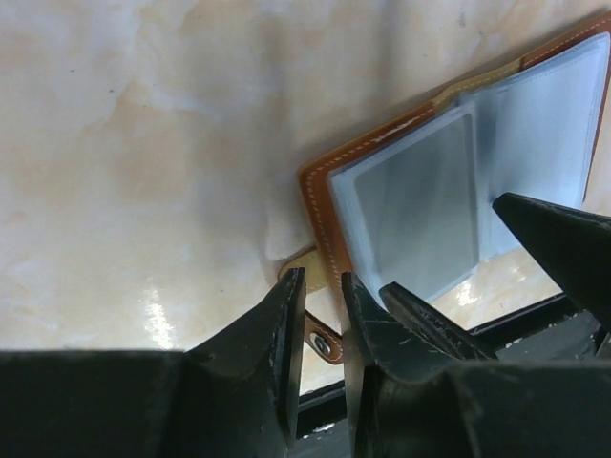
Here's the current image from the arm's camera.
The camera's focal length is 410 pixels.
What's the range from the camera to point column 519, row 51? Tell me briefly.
6.3 in.
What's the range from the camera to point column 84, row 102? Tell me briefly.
4.2 in.
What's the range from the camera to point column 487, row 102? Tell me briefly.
6.3 in.
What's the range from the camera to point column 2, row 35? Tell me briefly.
3.7 in.
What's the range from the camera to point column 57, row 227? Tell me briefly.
4.8 in.
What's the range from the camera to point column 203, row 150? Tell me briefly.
5.0 in.
